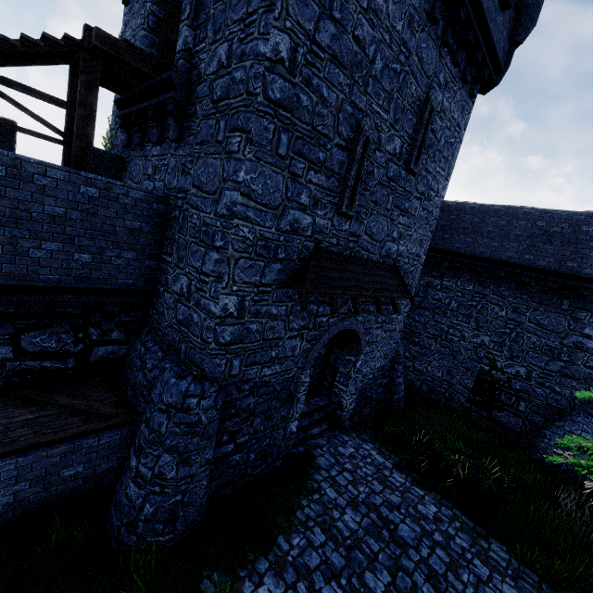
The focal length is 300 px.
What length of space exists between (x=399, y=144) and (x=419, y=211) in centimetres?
296

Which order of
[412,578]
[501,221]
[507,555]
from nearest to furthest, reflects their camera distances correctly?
[412,578] < [507,555] < [501,221]

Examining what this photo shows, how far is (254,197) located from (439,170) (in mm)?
8567

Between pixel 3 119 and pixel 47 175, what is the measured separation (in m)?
4.48

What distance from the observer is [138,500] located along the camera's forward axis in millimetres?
5828

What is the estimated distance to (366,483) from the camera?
8.78 metres

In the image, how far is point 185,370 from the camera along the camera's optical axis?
6.74 m

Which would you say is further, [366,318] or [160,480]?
[366,318]

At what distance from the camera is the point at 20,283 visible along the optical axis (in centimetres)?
618

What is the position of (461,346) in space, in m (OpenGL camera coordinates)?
(8.72, -2.61, -15.64)

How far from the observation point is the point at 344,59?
6.45 m

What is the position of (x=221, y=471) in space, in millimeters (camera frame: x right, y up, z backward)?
(-1778, -4163, -7066)

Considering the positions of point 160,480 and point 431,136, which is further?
point 431,136

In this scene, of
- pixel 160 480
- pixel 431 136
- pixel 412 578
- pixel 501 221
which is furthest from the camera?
pixel 501 221

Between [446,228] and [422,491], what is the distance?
12.5 meters

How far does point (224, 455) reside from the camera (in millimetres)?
7043

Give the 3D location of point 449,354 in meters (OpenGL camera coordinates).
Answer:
(8.29, -3.13, -16.03)

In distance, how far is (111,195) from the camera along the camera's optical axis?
6.87m

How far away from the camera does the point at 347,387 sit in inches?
447

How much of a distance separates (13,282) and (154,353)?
3.14 meters

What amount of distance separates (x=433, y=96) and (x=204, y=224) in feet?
26.6

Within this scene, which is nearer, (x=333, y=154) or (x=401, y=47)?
(x=333, y=154)

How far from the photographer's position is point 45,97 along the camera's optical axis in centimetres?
735
